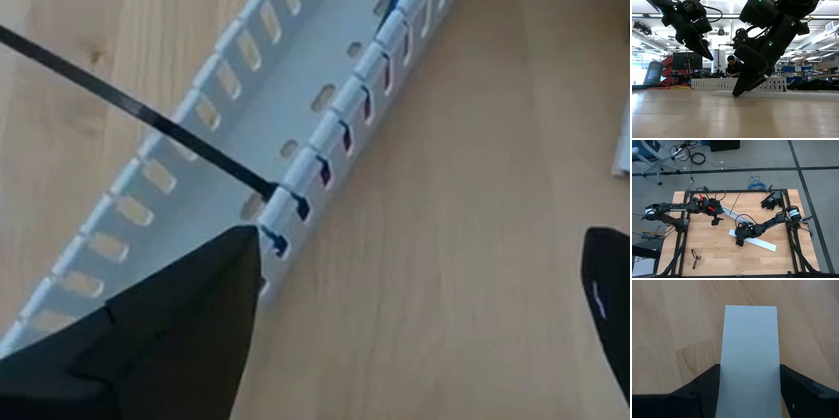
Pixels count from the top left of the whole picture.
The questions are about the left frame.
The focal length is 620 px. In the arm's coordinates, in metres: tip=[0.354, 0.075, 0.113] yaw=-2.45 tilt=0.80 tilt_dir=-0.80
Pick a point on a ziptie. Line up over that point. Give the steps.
Ziptie: pixel (6, 45)
Where the gripper would land: (432, 348)
Error right in the image ~ -0.182 m
Error up in the image ~ 0.128 m
Image right, in the arm's axes = (cos(yaw), sin(yaw)) = (cos(-2.45), sin(-2.45)) = (-0.770, -0.638)
Image up, in the arm's axes = (-sin(yaw), cos(yaw)) = (0.638, -0.770)
Move = error right * image right + error up * image up = -0.182 * (-0.770, -0.638) + 0.128 * (0.638, -0.770) = (0.222, 0.018) m
Target = tip + move = (0.354, 0.075) + (0.222, 0.018) = (0.576, 0.093) m
Distance to move = sqrt(0.222**2 + 0.018**2) = 0.223 m
Lined up already (within 0.02 m)? 0.223 >= 0.02, so no
